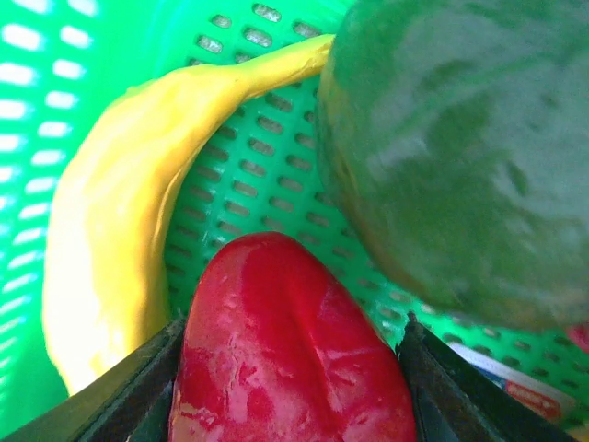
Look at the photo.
- viewer distance to the banana @ (101,213): 7.8 centimetres.
- the dark green fruit @ (460,156) camera distance: 5.3 centimetres.
- the red fruit @ (276,285) depth from viewpoint: 8.0 centimetres.
- excess range of point (302,157) relative to point (274,290): 2.7 centimetres.
- extra camera distance point (538,410) compared to point (132,238): 4.8 centimetres.
- measured depth of point (376,417): 7.3 centimetres.
- depth at point (124,29): 9.4 centimetres.
